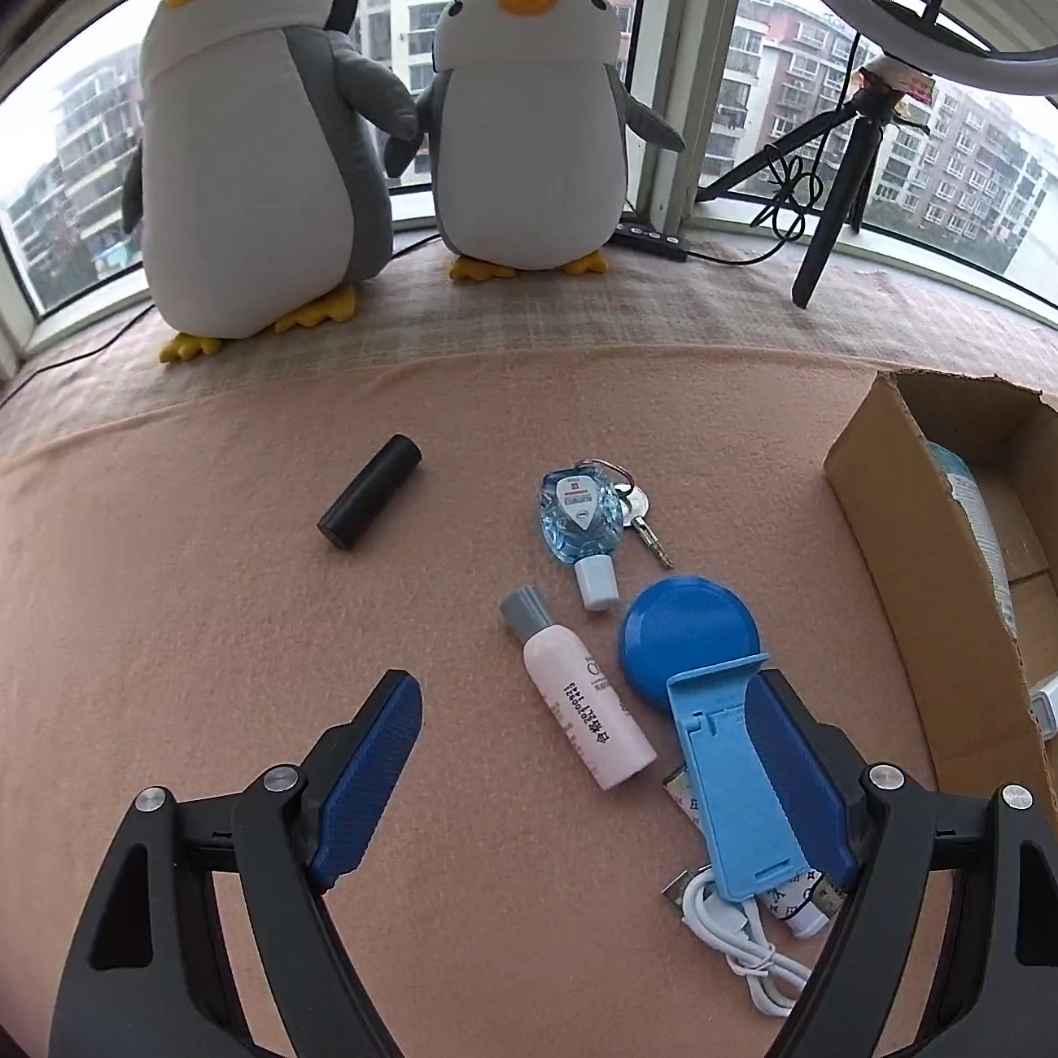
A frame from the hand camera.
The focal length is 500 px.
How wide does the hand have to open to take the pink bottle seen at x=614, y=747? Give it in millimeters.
19 mm.

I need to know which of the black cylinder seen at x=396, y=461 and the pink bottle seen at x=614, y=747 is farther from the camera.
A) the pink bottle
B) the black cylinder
B) the black cylinder

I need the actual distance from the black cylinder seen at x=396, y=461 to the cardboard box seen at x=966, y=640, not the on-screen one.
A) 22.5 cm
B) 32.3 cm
A) 22.5 cm

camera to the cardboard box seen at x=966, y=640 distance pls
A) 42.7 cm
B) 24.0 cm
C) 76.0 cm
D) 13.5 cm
D) 13.5 cm

